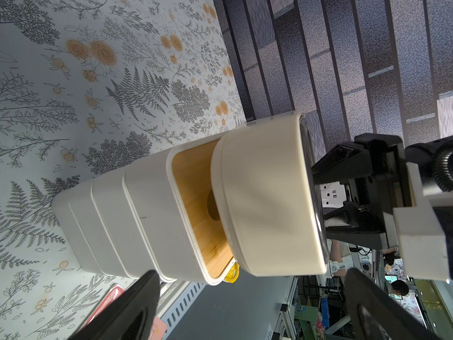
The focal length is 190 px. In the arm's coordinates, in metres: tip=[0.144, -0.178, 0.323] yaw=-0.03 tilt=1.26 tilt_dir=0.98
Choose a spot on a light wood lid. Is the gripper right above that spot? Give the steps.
Light wood lid: pixel (198, 206)
Spot straight below the gripper: (40, 273)
Gap right in the image: about 0.025 m
Gap up in the image: about 0.050 m
Image right, in the arm's axes = (cos(yaw), sin(yaw)) = (cos(-0.03), sin(-0.03)) = (1.000, -0.030)
Image up, in the arm's axes = (-sin(yaw), cos(yaw)) = (0.030, 1.000)
Move = gap right * image right + gap up * image up = 0.025 * (1.000, -0.030) + 0.050 * (0.030, 1.000) = (0.027, 0.049) m
Target = tip + move = (0.144, -0.178) + (0.027, 0.049) = (0.171, -0.129) m
Distance to move = sqrt(0.027^2 + 0.049^2) = 0.056 m
Lined up (within 0.02 m)? 0.056 >= 0.02, so no
